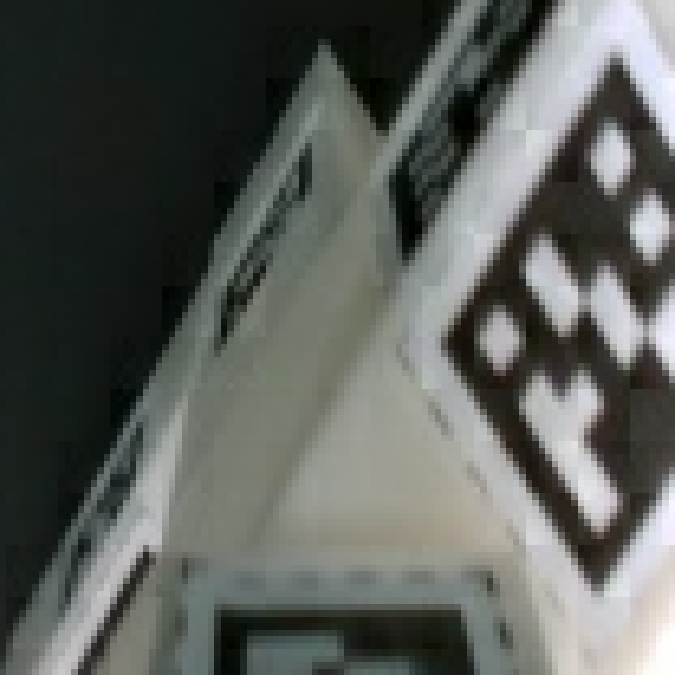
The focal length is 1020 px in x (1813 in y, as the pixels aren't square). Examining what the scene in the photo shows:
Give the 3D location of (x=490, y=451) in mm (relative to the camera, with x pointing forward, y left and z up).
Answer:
(94, -14, -6)

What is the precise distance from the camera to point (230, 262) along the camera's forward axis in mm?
176

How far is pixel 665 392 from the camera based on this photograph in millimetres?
94

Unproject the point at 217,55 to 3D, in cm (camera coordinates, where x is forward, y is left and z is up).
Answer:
(18.6, 2.2, 2.9)

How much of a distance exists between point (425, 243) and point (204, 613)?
0.029m

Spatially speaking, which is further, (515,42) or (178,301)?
(178,301)

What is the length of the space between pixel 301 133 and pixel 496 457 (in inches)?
3.29

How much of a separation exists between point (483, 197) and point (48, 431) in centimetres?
13.0

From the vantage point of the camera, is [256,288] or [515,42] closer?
[515,42]

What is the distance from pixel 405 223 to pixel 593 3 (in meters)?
0.022

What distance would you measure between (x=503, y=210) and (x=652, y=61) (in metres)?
0.014

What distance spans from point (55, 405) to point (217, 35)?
5.3 centimetres

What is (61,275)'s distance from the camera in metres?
0.193

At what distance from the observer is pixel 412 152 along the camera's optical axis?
0.112m

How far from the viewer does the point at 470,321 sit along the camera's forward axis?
0.303ft

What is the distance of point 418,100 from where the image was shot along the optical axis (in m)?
0.119

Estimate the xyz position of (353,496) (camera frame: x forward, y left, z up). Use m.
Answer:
(0.094, -0.001, -0.008)

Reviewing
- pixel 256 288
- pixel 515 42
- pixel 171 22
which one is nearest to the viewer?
pixel 515 42

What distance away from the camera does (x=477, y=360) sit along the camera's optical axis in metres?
0.093

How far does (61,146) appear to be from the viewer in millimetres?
189

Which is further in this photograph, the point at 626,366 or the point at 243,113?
the point at 243,113

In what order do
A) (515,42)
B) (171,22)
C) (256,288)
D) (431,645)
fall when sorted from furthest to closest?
(171,22) → (256,288) → (515,42) → (431,645)

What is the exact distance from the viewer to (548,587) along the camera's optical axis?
0.096 m
